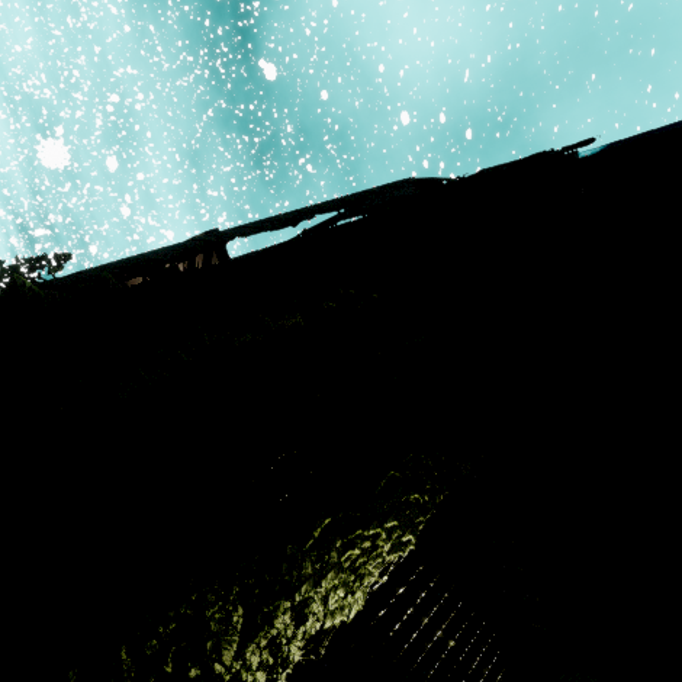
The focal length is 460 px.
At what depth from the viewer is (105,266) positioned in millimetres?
1906

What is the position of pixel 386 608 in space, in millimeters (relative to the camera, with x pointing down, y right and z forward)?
(1543, 279, 2661)

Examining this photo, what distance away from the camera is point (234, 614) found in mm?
1880

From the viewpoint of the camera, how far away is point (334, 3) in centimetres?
1144

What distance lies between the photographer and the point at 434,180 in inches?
116

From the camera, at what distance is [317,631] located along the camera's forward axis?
2362 millimetres

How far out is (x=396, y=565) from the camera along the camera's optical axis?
8.92 feet

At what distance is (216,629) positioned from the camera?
1842 millimetres

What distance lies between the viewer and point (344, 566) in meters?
2.24

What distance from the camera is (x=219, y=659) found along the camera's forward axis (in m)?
1.84
